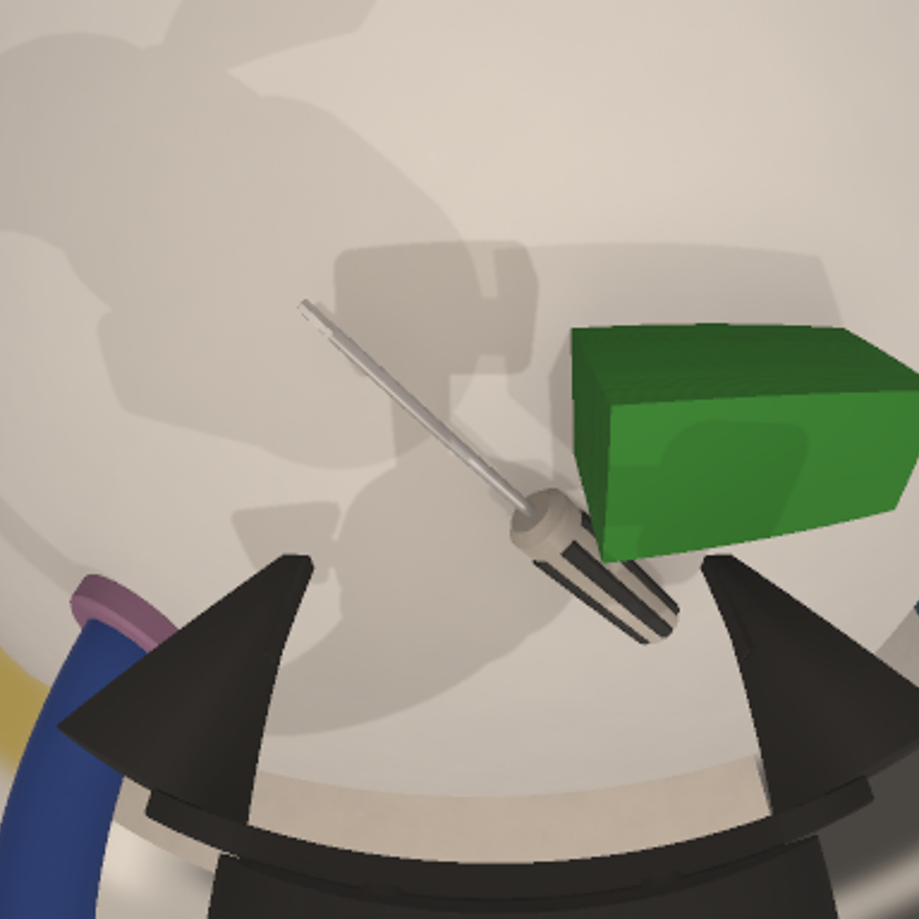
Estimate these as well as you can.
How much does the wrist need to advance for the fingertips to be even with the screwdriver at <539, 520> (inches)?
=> 0.7 inches
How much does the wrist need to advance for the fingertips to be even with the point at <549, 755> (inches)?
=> 1.6 inches
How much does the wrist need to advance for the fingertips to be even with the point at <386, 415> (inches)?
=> 1.3 inches
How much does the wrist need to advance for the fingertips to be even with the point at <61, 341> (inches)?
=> 1.2 inches
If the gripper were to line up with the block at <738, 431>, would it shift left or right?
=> right
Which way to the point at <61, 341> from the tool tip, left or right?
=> left
